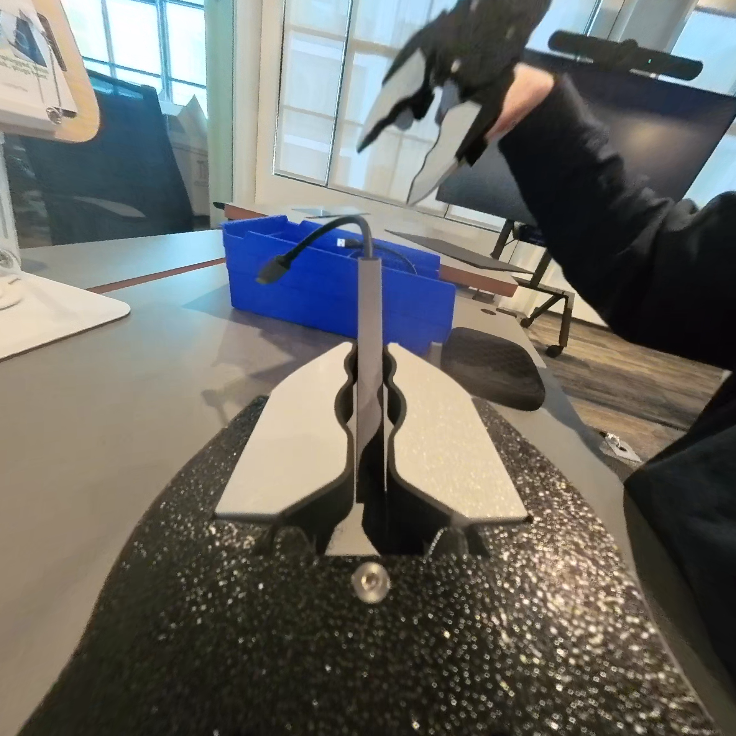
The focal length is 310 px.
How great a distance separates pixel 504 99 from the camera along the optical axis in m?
0.257

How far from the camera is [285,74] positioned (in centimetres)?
345.7

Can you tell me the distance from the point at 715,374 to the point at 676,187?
92.48 inches

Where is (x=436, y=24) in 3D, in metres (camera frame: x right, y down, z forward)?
(0.059, -0.294, 0.264)

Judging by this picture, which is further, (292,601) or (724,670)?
(724,670)

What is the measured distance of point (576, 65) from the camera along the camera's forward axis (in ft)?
6.473

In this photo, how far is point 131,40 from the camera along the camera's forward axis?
3.521m

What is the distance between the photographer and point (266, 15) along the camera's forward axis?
3201 millimetres

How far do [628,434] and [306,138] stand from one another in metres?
4.309

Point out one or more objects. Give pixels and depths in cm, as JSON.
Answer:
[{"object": "slim grey hub", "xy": [369, 303], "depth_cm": 12.2}]

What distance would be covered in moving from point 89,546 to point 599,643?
0.202 m

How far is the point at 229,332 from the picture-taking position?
35.1 cm

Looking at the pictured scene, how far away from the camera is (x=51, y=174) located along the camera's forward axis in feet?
2.669

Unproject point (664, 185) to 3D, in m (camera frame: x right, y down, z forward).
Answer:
(2.050, -1.262, 2.138)

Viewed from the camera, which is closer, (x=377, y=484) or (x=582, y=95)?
(x=377, y=484)

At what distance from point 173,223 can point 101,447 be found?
1237 millimetres

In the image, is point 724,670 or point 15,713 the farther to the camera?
point 724,670

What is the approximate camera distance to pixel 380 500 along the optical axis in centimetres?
11.1
